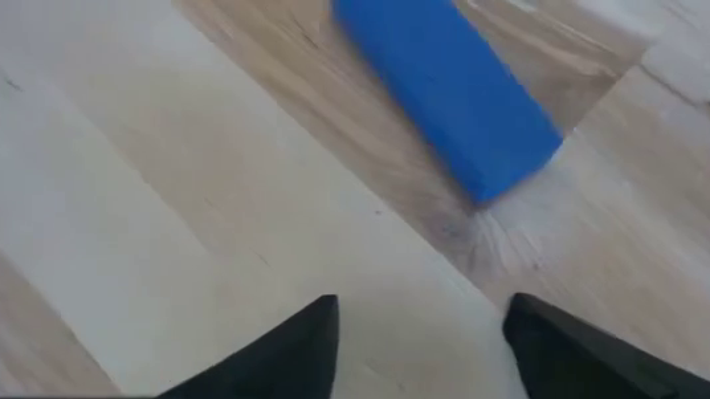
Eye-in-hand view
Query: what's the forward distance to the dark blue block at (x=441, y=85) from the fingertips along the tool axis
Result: ~1.1cm
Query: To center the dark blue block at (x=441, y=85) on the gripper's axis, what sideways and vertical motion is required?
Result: Right by 0.2cm and up by 5.4cm
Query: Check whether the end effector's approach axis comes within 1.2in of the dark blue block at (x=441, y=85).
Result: No
